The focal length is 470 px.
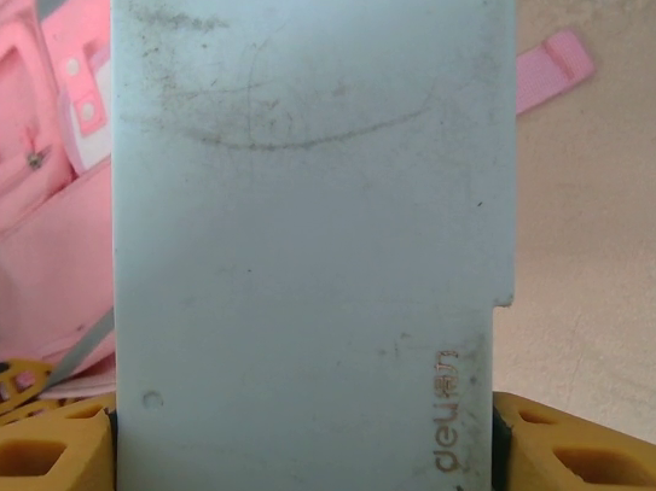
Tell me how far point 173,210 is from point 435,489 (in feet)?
0.183

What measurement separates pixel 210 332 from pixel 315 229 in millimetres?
21

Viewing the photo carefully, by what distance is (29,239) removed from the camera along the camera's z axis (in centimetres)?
31.9

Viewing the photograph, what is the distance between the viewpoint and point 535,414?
0.268 ft

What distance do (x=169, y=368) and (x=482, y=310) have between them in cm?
4.6

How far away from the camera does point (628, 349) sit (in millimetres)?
219

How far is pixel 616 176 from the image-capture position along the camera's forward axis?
21.9cm

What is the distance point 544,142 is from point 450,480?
205 millimetres

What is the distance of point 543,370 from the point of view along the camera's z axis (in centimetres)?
23.7

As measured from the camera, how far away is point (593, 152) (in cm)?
22.3

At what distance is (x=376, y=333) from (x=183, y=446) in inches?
1.30

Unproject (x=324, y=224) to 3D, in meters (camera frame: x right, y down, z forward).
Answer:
(-0.001, -0.003, 0.069)

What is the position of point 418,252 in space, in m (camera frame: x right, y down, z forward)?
(0.013, 0.001, 0.068)

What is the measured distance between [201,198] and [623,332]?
0.221 m

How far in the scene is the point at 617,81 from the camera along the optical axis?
0.218 m

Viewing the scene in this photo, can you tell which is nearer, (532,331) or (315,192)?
(315,192)

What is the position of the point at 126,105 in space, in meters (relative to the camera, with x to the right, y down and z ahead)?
(-0.029, -0.020, 0.068)

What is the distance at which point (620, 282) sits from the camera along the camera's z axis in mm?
219

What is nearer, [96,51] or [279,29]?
[279,29]

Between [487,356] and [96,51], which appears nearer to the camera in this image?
[487,356]

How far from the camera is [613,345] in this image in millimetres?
221
